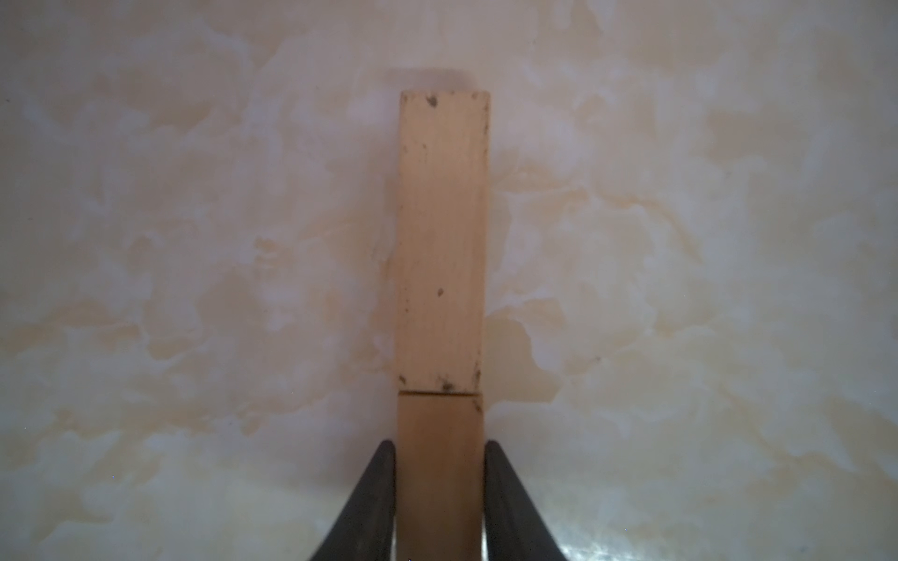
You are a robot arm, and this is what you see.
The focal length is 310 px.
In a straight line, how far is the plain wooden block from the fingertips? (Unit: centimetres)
1.6
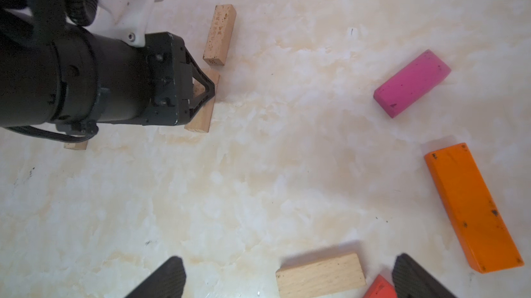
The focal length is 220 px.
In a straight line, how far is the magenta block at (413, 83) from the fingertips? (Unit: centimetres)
18.8
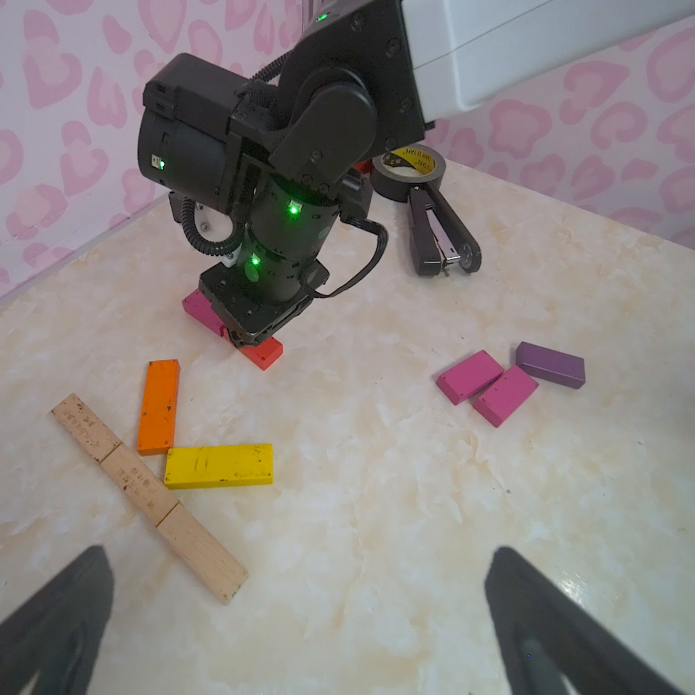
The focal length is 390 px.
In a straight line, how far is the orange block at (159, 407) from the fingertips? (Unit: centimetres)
29.6
